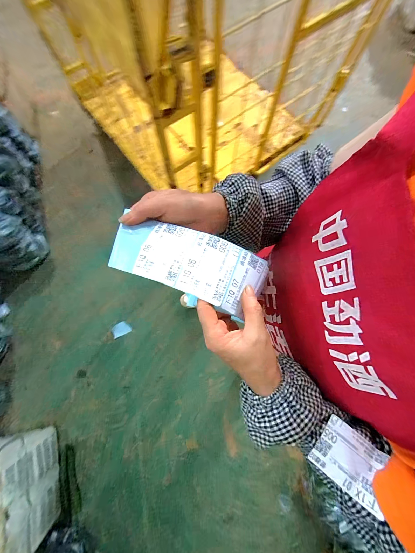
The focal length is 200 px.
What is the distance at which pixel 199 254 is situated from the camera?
0.713 ft

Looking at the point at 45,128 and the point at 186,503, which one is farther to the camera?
the point at 45,128

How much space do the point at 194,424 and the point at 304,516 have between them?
74.0 cm

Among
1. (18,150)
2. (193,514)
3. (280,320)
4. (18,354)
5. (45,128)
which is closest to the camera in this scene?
(280,320)

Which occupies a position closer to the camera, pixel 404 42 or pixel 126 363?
pixel 126 363

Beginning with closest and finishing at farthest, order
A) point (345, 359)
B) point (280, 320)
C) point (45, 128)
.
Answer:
point (345, 359)
point (280, 320)
point (45, 128)

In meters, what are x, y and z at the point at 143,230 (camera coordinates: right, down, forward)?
(-0.074, -0.053, 0.234)

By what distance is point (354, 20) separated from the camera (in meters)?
0.663

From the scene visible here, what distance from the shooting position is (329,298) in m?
0.200

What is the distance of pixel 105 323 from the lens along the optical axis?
1173 millimetres

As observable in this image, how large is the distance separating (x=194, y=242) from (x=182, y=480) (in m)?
1.344

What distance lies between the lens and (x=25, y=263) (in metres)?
1.173

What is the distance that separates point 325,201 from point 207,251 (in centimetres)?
14.1

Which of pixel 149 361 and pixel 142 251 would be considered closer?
pixel 142 251

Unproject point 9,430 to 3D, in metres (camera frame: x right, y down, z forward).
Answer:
(-1.013, 0.788, 1.041)

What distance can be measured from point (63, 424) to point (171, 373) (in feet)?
1.963

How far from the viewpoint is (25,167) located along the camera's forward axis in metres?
1.228

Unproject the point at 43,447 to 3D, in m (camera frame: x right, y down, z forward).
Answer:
(-0.770, 0.800, 0.952)

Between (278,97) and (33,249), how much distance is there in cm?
141.2

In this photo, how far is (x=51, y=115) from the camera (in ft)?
4.809

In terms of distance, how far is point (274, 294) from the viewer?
29.3 cm

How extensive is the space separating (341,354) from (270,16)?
2.616 feet

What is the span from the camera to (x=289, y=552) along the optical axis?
100.6cm
